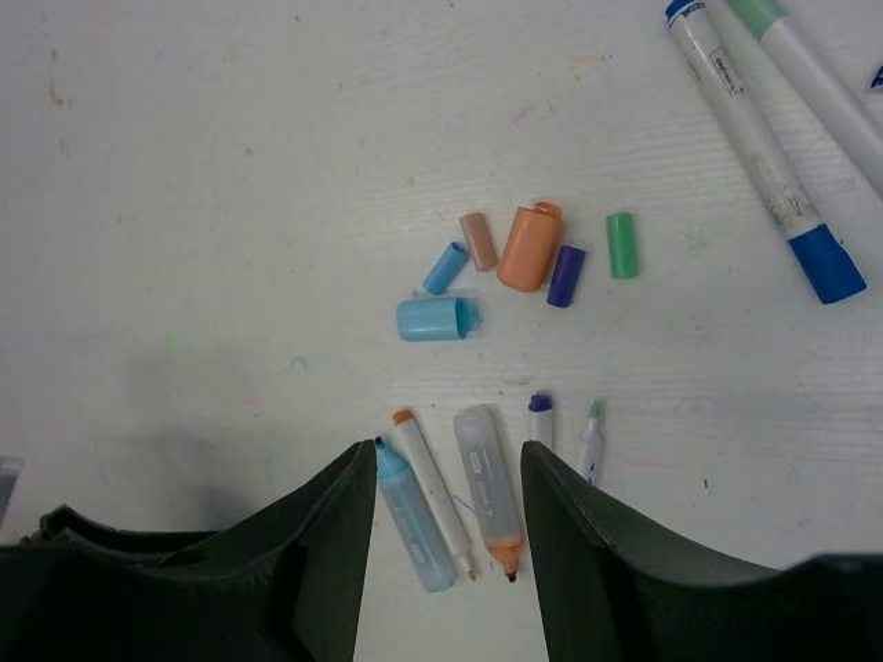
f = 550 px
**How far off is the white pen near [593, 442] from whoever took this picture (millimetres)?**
279 millimetres.

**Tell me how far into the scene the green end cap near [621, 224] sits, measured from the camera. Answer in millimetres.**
254 millimetres.

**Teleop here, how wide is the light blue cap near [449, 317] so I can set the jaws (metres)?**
0.023 metres.

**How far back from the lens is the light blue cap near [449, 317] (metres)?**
0.295 metres.

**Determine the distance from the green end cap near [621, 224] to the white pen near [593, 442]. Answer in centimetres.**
11.0 centimetres.

